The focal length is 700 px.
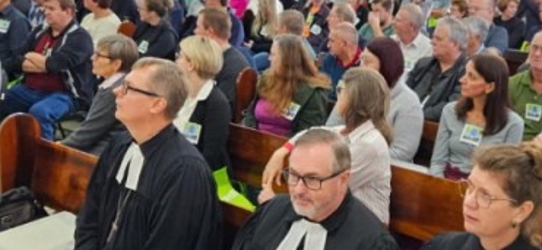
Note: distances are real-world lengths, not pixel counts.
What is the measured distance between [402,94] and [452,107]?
31 centimetres

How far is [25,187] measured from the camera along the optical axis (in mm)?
3335

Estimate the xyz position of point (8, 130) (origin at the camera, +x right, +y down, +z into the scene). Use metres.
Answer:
(-1.21, 0.03, 3.37)

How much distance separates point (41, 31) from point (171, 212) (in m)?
3.60

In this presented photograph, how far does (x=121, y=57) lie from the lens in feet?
12.8

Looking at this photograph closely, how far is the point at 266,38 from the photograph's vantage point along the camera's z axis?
750 cm

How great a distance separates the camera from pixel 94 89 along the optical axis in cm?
534

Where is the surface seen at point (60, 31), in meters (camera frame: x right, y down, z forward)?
(-1.50, -0.67, 5.18)

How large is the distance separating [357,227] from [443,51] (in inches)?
99.7

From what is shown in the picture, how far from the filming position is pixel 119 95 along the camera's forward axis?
2.54m

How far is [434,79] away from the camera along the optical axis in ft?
14.9

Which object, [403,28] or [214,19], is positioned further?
[403,28]

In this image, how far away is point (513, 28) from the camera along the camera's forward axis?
7.53m

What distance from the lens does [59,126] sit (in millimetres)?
5376

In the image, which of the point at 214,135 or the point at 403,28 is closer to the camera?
the point at 214,135

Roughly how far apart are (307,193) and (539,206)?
26.5 inches

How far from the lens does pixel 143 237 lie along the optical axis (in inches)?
99.4

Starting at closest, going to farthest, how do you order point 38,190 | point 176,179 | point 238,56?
point 176,179
point 38,190
point 238,56

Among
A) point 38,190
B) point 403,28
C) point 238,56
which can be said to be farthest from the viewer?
point 403,28

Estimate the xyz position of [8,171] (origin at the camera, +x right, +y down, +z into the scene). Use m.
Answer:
(-1.22, 0.22, 3.40)

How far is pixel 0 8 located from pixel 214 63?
9.64 feet

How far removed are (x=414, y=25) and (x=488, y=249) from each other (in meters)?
3.79

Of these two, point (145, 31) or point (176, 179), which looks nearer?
point (176, 179)
